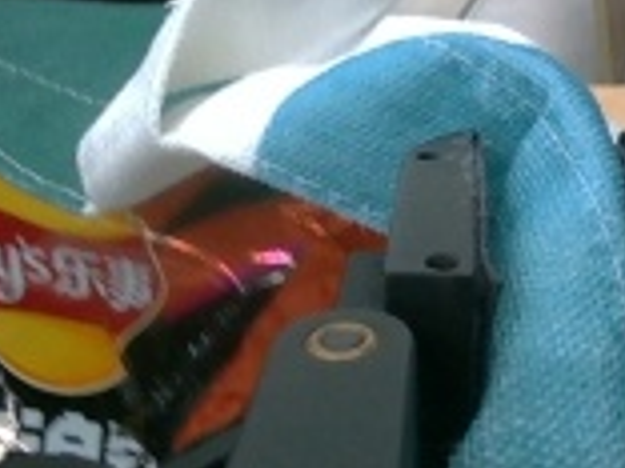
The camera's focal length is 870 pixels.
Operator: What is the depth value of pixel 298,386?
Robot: 6.7 centimetres
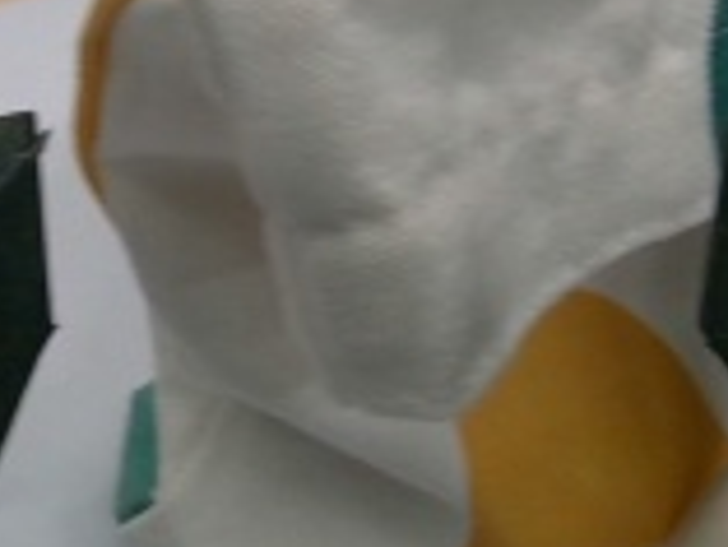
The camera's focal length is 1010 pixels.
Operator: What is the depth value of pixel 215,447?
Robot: 20.3 centimetres
